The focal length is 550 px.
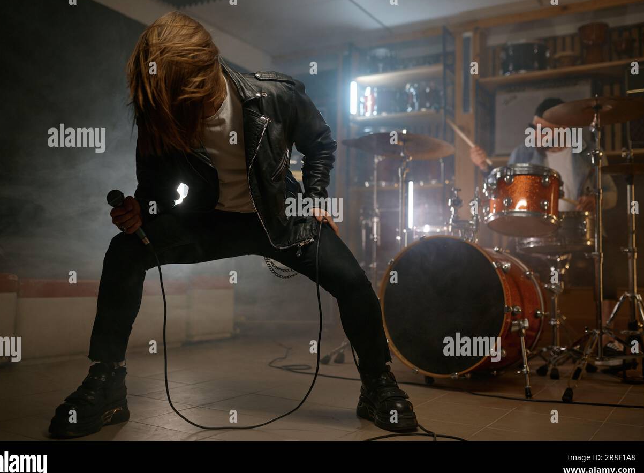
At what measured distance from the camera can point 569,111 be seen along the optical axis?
109 inches

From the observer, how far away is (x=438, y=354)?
2366 millimetres

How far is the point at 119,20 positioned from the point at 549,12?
334cm

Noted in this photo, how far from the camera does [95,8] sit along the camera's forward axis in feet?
11.6

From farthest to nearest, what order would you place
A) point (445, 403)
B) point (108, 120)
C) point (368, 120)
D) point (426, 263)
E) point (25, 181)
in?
point (368, 120) → point (108, 120) → point (25, 181) → point (426, 263) → point (445, 403)

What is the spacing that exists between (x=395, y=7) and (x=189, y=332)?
315 centimetres

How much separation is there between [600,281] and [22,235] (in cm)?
308

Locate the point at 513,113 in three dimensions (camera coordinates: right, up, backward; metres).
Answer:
(1.58, 1.01, -4.56)

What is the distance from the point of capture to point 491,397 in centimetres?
218

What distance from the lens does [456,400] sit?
6.87 feet

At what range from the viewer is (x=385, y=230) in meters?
5.08

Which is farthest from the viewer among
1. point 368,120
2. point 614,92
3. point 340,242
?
point 368,120

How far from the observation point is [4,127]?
2.92 meters

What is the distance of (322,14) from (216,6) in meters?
0.91

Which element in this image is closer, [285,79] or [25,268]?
[285,79]

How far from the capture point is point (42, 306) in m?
2.78

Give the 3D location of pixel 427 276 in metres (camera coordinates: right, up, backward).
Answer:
(0.46, -0.17, -2.42)

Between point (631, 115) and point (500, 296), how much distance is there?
1321 mm

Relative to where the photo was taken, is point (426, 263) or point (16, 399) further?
point (426, 263)

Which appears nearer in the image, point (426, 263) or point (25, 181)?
point (426, 263)

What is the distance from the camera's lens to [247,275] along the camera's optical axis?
4.86 metres

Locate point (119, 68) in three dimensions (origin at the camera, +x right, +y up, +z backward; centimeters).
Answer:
(-138, 114, -373)

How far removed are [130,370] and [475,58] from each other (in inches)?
144
